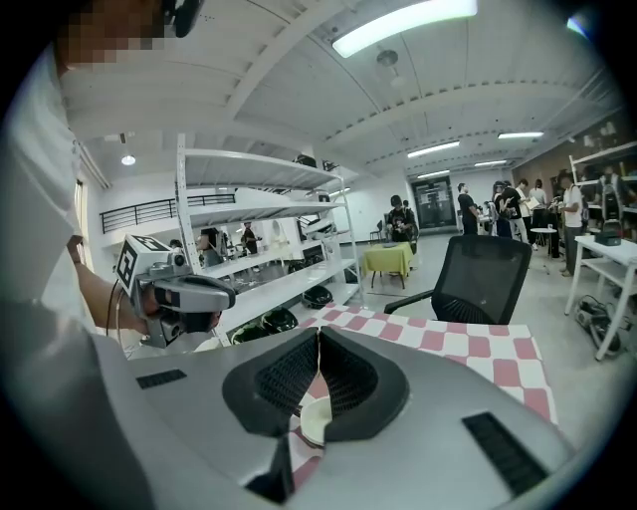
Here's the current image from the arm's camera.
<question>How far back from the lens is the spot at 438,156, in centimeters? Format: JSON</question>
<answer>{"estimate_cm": 358}</answer>
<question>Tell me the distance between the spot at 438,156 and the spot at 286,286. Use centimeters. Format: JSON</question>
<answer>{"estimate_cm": 581}</answer>
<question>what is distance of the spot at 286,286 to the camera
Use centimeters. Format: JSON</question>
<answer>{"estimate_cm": 155}</answer>
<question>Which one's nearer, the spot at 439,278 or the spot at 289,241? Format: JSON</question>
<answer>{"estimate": "spot at 439,278"}</answer>
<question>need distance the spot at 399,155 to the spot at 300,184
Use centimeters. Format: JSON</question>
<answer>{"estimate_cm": 351}</answer>
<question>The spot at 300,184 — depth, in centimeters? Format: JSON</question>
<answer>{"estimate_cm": 209}</answer>
